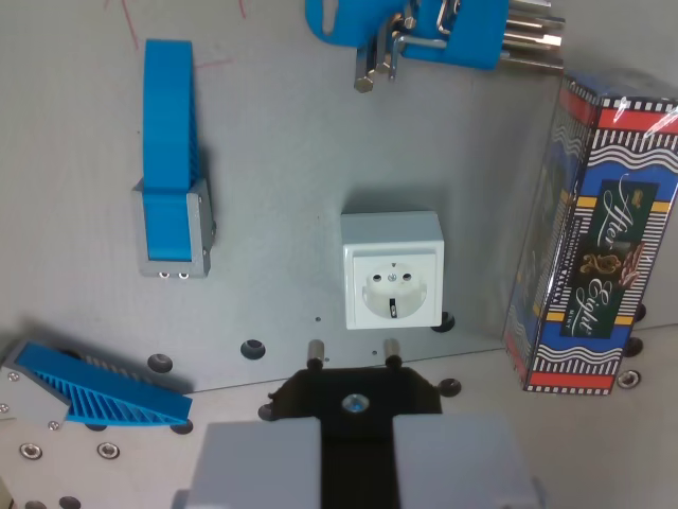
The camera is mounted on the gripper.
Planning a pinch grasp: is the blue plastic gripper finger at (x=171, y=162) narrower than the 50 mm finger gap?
Yep.

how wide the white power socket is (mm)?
59 mm.

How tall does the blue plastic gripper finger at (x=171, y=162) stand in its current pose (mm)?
39 mm.

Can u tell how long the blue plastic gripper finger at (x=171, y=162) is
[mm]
128 mm.

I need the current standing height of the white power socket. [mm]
48 mm.

